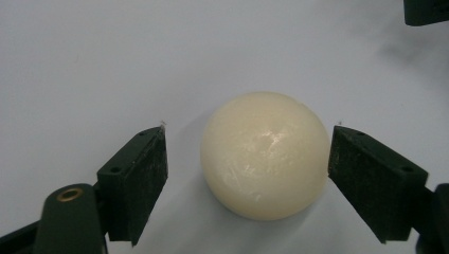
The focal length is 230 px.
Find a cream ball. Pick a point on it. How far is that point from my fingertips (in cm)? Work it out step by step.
Where the fingertips would meet: at (244, 142), depth ≈ 11.4 cm
Cream ball: at (266, 144), depth ≈ 11.0 cm
Forward = object depth - fingertip depth = 11.0 - 11.4 = -0.4 cm
Right of the fingertips ≈ 1.0 cm
Down from the fingertips ≈ 0.1 cm
Straight-line distance = √(forward² + right² + down²) = √((-0.4)² + 1.0² + 0.1²) = 1.1 cm
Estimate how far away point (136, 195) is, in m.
0.071
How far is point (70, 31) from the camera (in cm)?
20.7
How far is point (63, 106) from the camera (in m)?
0.166
